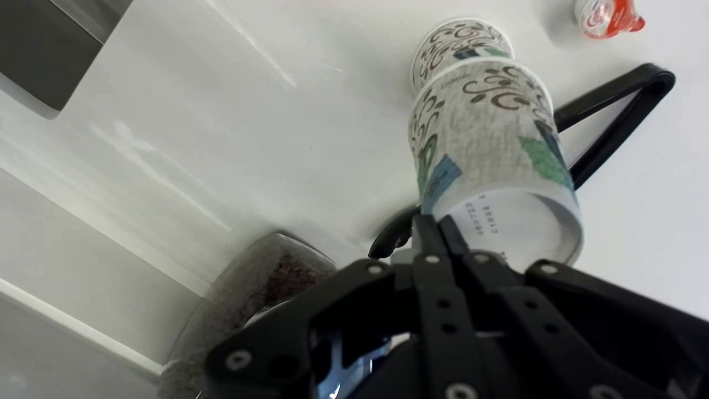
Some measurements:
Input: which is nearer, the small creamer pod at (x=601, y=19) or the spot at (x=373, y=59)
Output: small creamer pod at (x=601, y=19)
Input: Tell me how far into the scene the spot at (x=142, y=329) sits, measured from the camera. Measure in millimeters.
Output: 448
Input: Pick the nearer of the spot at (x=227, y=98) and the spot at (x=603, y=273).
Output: spot at (x=227, y=98)
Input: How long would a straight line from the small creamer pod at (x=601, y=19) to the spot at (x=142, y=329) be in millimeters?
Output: 515
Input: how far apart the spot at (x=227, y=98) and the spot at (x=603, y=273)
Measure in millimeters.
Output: 439
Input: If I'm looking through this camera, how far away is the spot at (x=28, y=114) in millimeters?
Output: 394
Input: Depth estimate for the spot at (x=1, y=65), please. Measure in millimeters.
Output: 373
